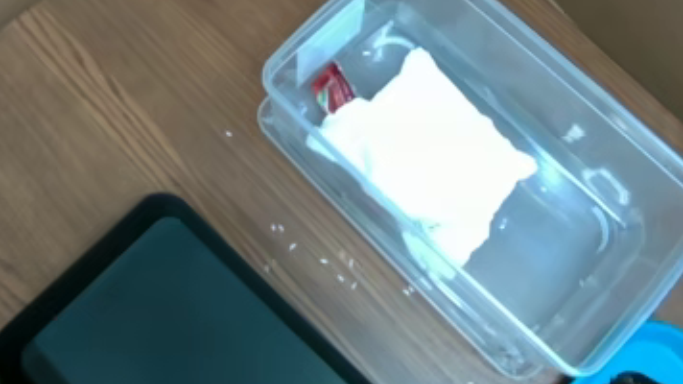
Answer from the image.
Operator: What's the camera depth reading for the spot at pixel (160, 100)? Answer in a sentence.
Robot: I'd say 54.9 cm.
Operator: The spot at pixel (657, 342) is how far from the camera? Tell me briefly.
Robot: Around 54.0 cm.
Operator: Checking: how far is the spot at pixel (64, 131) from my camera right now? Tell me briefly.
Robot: Roughly 52.9 cm.
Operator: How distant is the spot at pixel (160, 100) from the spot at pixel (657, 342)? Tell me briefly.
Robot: Looks like 47.5 cm.
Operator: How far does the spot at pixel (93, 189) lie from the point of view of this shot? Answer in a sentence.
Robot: I'd say 51.8 cm.
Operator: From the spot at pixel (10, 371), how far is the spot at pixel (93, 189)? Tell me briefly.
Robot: Roughly 15.6 cm in a straight line.
